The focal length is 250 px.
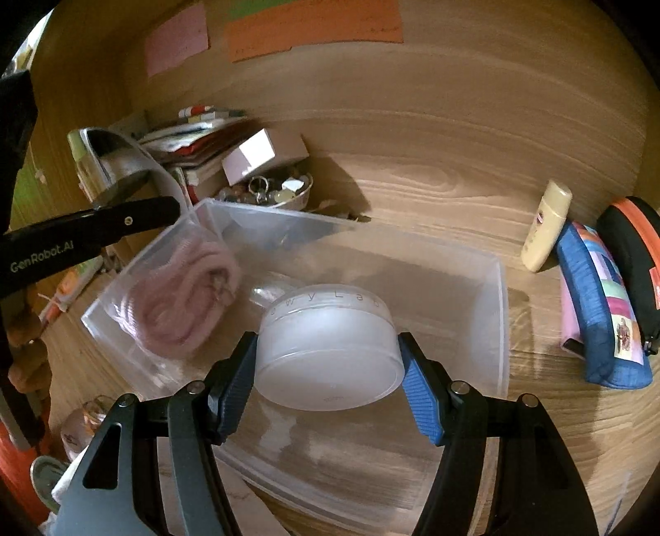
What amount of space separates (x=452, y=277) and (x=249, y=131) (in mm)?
289

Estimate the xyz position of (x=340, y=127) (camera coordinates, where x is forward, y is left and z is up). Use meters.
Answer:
(0.250, -0.016, 0.164)

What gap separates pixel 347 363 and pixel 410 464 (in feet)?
0.33

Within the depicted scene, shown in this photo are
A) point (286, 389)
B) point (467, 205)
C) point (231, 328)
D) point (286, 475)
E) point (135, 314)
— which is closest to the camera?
point (286, 389)

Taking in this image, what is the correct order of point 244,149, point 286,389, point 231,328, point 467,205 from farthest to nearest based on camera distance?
point 467,205 > point 244,149 > point 231,328 > point 286,389

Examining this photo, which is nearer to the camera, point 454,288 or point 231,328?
point 454,288

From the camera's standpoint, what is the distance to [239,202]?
25.6 cm

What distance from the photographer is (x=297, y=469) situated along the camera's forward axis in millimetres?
125

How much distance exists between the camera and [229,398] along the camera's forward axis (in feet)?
0.23

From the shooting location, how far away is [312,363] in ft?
0.29

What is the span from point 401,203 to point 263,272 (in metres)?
0.18

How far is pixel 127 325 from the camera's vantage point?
14.0 centimetres

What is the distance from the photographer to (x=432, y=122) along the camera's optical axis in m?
0.21

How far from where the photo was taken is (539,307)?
0.18 metres

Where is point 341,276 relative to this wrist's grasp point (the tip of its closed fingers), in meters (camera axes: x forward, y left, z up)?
(0.085, -0.012, 0.035)

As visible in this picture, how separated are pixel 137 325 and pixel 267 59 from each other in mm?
299

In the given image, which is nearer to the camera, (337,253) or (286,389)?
(286,389)

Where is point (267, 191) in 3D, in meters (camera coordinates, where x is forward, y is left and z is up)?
(0.253, 0.062, 0.087)

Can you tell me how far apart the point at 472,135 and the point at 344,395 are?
0.849 ft

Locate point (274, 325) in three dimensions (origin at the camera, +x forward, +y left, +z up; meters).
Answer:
(0.101, 0.021, -0.020)

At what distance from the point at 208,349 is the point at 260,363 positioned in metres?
0.12

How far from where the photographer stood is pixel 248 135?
0.28 metres

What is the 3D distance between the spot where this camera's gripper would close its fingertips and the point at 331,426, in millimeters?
64

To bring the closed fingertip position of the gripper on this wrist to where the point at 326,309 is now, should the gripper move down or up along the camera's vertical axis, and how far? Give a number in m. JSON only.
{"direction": "up", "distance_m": 0.023}

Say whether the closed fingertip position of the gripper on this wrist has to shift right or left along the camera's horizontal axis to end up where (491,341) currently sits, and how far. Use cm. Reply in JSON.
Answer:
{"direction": "right", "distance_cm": 8.8}

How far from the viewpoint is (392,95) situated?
0.671ft

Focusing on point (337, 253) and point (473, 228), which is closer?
point (337, 253)
